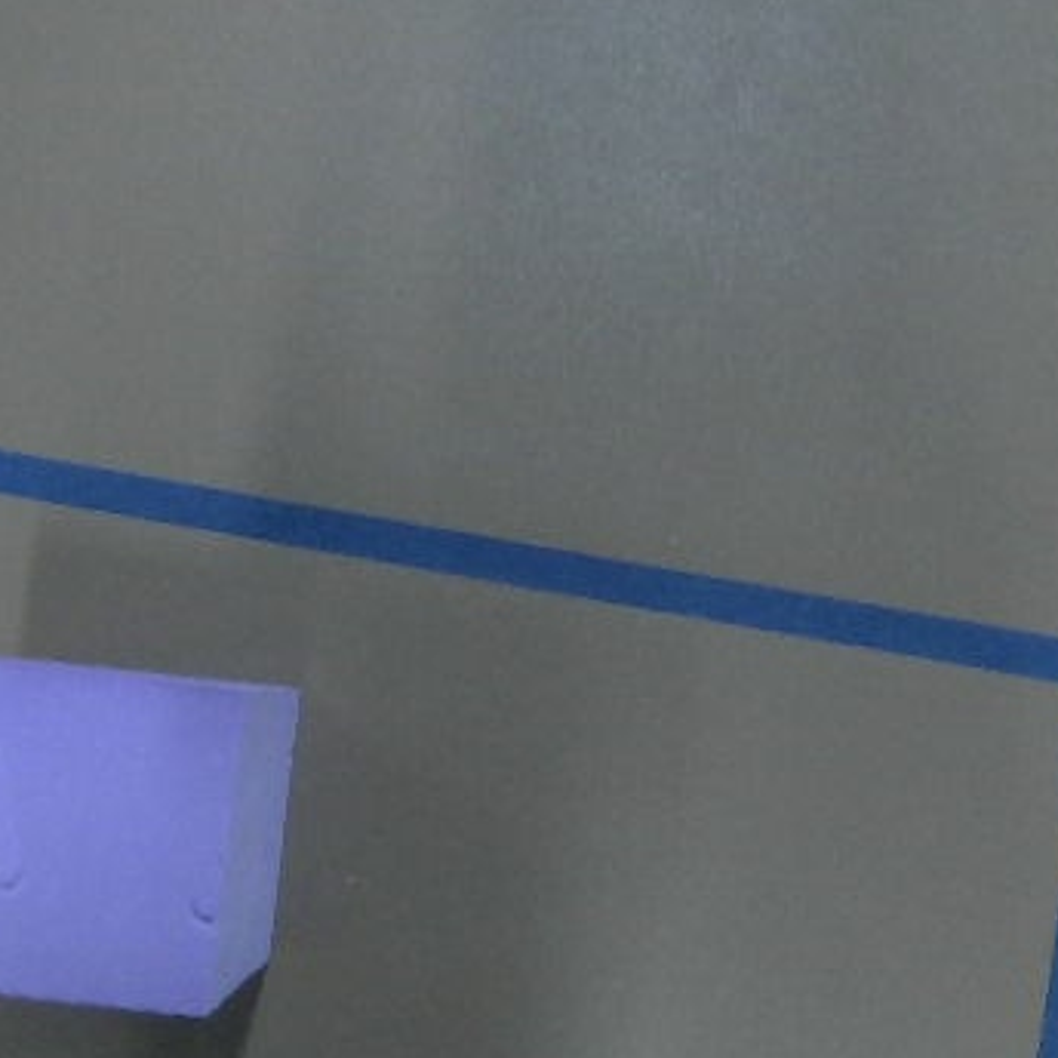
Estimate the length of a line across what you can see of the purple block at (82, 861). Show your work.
Physical size ≈ 5.9 cm
Edge pixels: (67, 1001), (105, 668)
Size in the image = √((105 − 67)² + (1001 − 668)²) = 335 px
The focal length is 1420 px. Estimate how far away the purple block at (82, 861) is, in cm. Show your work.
Depth = focal length × physical size / size in the image = 1420 × 5.9 / 335 = 25.0 cm
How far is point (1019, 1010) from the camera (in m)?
0.31
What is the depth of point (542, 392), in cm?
32.3
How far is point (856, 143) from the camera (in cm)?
32.8
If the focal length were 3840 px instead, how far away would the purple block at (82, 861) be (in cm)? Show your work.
Depth = focal length × physical size / size in the image = 3840 × 5.9 / 335 = 67.6 cm
